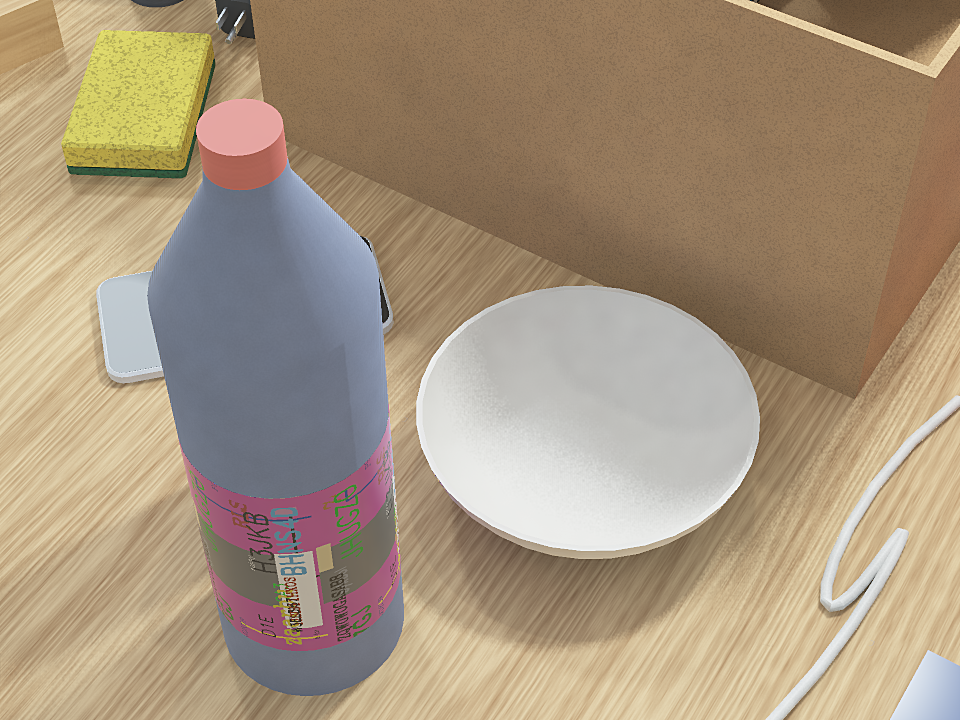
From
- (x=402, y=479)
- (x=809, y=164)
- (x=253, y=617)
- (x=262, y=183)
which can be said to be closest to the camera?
(x=262, y=183)

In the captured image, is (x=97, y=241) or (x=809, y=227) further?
(x=97, y=241)

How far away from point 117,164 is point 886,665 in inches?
21.12

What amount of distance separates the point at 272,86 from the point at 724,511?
15.11 inches

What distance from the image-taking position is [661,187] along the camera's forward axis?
0.876 m

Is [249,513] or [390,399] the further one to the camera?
[390,399]

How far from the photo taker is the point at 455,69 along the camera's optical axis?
90.8 centimetres

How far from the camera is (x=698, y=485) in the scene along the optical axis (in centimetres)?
84.5

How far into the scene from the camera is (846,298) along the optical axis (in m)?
0.853

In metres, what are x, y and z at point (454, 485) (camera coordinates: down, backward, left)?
(0.062, -0.831, 0.013)

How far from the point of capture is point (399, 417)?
893mm

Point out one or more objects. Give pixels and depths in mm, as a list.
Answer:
- bowl [587, 421]: 885 mm
- bottle [281, 411]: 626 mm

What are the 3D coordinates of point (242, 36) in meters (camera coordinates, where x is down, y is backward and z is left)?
(-0.214, -1.106, 0.157)

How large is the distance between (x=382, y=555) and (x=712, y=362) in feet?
0.759

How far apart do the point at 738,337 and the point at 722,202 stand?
0.307ft

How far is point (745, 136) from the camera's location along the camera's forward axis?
819mm

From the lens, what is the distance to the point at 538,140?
2.976 feet

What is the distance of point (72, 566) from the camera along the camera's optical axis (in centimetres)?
83.1
